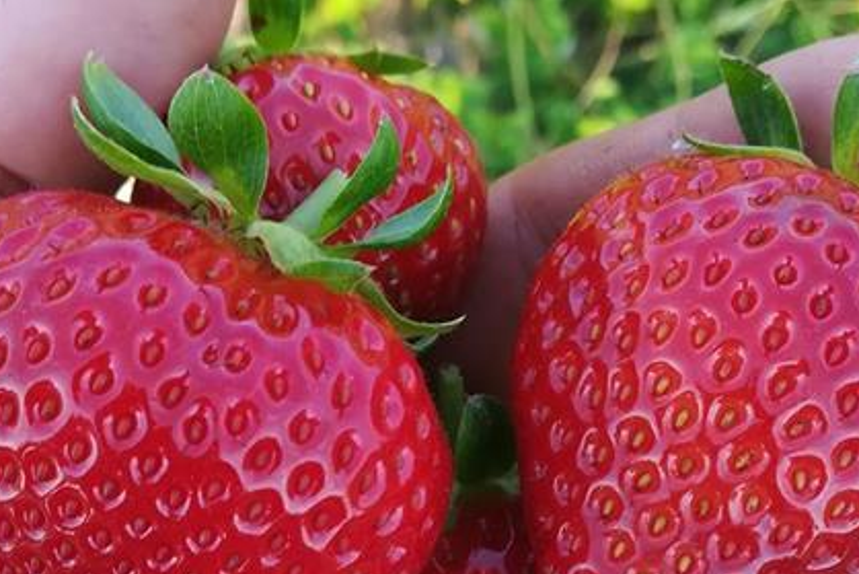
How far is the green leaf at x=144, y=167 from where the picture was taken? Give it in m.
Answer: approx. 0.215 metres
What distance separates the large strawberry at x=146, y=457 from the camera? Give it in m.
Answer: approx. 0.215 metres
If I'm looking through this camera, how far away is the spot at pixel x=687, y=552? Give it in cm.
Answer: approx. 22.2 centimetres
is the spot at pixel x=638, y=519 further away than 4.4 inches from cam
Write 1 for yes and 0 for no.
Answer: 1
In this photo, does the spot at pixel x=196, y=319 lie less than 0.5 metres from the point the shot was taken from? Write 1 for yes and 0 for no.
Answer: 1
